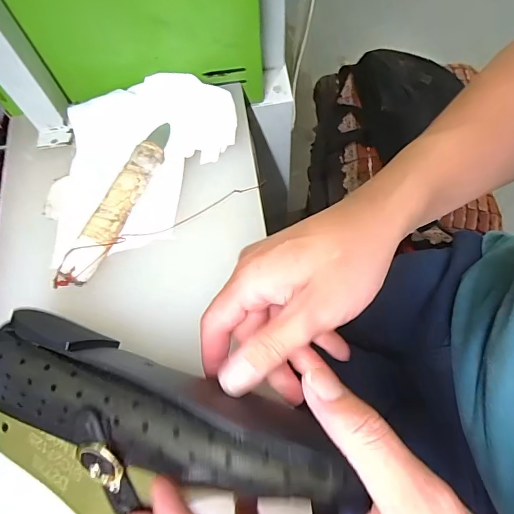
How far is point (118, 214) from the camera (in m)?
0.339
